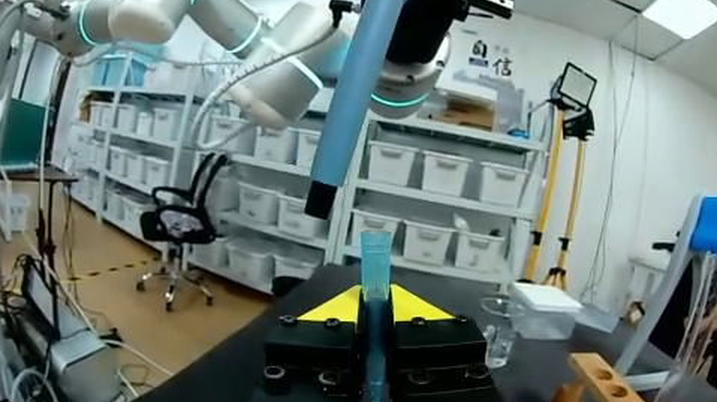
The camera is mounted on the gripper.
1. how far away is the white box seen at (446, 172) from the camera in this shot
1.82 metres
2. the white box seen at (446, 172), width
0.25 metres
